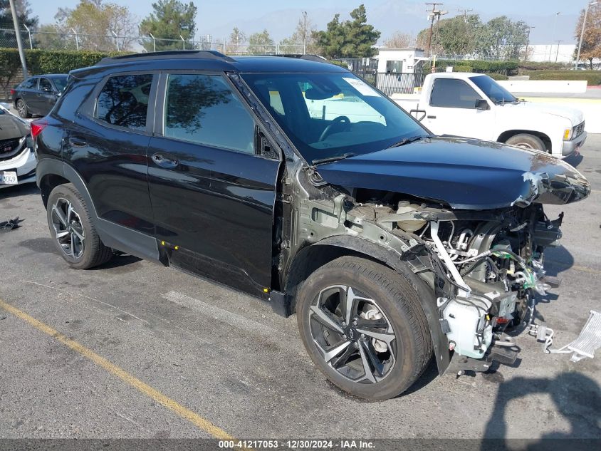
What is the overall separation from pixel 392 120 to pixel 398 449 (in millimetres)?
2590

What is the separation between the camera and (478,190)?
268cm

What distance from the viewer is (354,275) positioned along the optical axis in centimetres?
291

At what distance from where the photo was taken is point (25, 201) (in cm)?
794

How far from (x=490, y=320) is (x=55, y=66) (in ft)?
101

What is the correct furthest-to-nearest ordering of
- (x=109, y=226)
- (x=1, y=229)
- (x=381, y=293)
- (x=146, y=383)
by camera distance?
(x=1, y=229) → (x=109, y=226) → (x=146, y=383) → (x=381, y=293)

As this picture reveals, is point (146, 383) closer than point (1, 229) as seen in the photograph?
Yes

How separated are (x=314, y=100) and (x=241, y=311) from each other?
72.4 inches

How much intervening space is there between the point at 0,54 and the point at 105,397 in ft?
92.3

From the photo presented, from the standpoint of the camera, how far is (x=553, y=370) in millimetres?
3378

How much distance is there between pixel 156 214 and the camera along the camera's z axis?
13.2 feet

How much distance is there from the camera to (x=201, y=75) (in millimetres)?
3689

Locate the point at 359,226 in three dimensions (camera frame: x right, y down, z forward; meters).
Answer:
(0.35, 0.00, 2.96)

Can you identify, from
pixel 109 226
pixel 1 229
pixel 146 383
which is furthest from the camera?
pixel 1 229

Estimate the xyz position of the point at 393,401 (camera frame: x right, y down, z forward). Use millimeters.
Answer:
(573, 1085, 3096)

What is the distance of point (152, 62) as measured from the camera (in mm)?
4093

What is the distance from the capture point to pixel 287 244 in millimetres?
3277

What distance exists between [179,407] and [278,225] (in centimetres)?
128

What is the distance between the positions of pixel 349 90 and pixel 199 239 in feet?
5.81

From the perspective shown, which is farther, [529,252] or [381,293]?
[529,252]

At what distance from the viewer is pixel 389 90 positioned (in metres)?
26.1

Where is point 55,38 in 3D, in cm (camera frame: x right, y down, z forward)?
(-1524, -1159, 3116)

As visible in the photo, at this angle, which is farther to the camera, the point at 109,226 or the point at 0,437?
the point at 109,226
